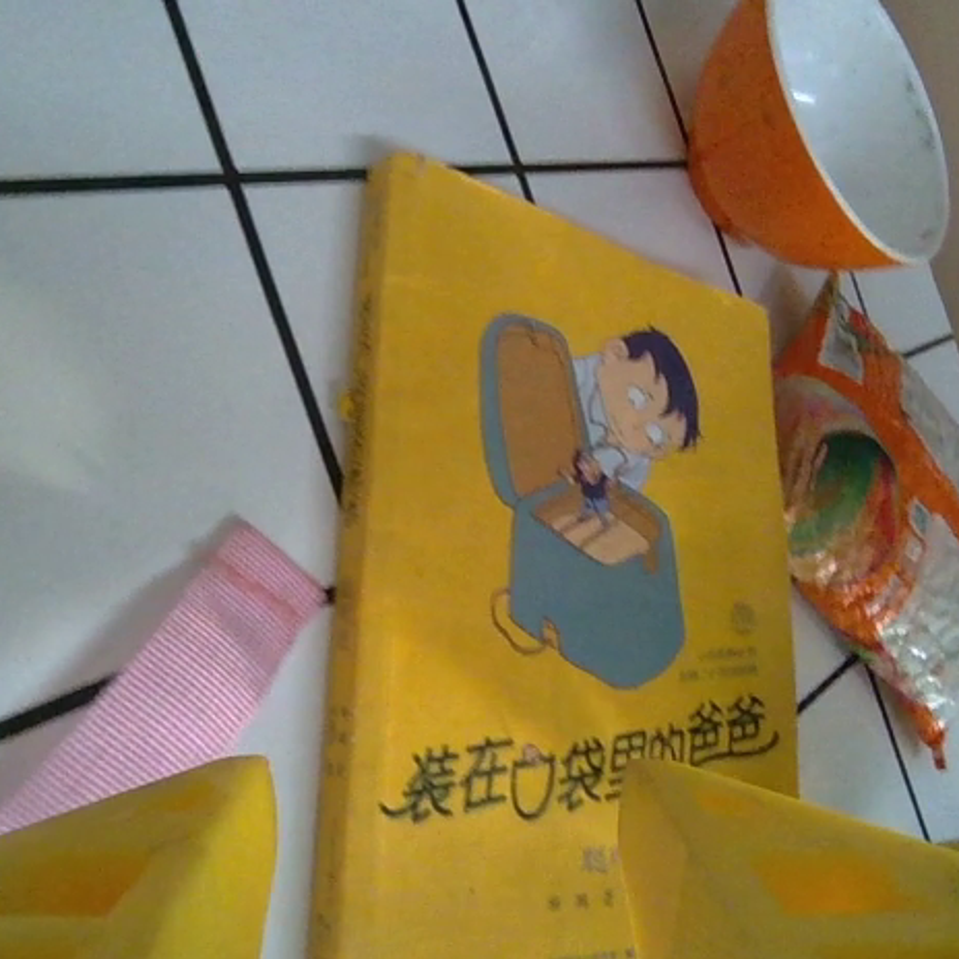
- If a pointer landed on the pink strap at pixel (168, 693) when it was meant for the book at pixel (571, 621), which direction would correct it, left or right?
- Right.
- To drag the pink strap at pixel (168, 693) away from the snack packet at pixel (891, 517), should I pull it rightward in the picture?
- No.
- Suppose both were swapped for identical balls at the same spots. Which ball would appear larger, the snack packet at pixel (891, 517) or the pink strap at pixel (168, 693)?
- The pink strap.
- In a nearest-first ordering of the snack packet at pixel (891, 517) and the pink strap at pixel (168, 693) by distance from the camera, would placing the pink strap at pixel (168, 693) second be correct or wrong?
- Wrong.
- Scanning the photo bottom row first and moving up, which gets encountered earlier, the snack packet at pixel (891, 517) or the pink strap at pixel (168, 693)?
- The pink strap.
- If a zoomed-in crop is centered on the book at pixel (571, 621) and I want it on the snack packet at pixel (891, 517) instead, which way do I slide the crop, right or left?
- Right.
